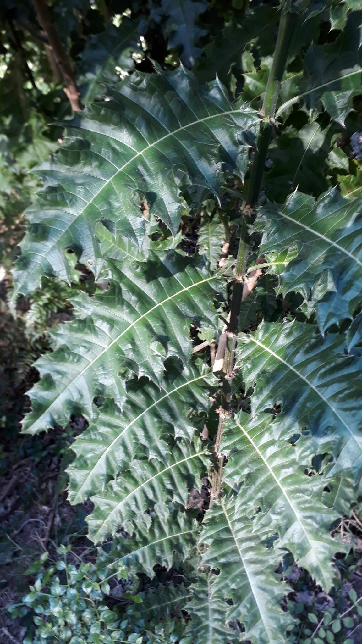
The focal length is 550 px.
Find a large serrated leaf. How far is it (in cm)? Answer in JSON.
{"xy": [132, 167], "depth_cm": 71.6}
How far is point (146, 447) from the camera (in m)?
1.020
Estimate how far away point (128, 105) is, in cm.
75.3
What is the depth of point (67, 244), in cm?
70.3
